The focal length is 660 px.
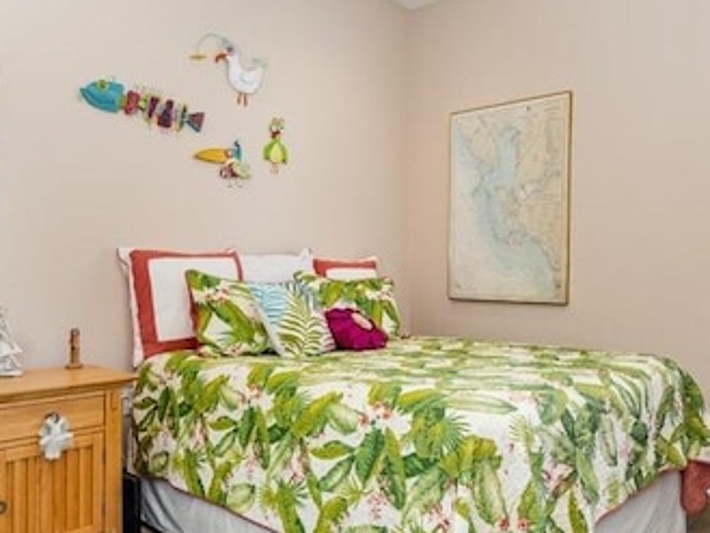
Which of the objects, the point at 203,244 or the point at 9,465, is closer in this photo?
the point at 9,465

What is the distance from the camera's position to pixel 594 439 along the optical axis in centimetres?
200

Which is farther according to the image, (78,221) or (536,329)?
(536,329)

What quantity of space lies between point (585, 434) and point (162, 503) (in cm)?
182

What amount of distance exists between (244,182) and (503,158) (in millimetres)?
1527

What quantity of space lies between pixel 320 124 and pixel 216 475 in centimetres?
229

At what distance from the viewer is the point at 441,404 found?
1.83 m

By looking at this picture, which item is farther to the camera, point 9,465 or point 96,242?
point 96,242

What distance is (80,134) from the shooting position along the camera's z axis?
121 inches

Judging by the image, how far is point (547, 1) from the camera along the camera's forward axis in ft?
12.4

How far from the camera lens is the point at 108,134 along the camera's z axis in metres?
3.17

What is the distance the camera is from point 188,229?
135 inches

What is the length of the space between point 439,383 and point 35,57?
2.17 m

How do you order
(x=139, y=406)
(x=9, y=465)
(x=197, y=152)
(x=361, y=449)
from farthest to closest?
1. (x=197, y=152)
2. (x=139, y=406)
3. (x=9, y=465)
4. (x=361, y=449)

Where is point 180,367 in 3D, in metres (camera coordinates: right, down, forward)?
(-0.69, 0.41, 2.79)

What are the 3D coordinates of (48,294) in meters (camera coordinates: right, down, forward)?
(-1.26, 0.12, 2.97)

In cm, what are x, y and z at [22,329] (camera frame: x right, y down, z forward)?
(-133, 26, 289)

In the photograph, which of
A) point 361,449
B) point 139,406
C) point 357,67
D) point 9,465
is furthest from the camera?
point 357,67

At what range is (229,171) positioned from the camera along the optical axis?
11.8 ft

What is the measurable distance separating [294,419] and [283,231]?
6.02 feet

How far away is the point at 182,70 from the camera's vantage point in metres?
3.42

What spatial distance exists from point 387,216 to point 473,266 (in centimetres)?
71

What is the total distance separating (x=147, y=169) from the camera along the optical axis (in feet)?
10.8
